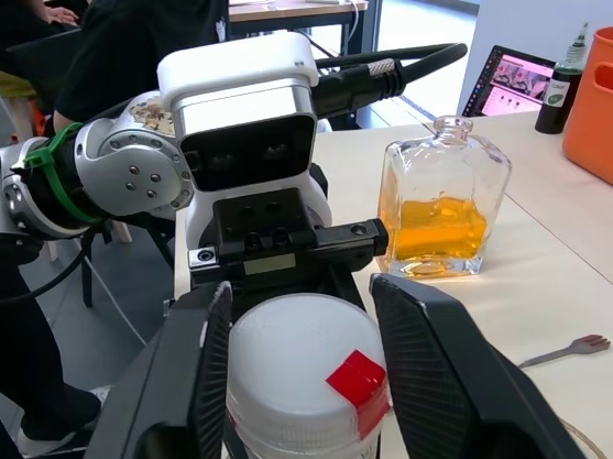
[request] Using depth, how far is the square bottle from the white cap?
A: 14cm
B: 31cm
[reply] B
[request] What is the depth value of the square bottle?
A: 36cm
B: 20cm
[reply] A
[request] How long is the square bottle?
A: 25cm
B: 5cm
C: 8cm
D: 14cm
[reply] D
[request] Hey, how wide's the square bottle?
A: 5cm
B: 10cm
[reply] B
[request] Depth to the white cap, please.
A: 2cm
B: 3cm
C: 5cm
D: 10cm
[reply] D
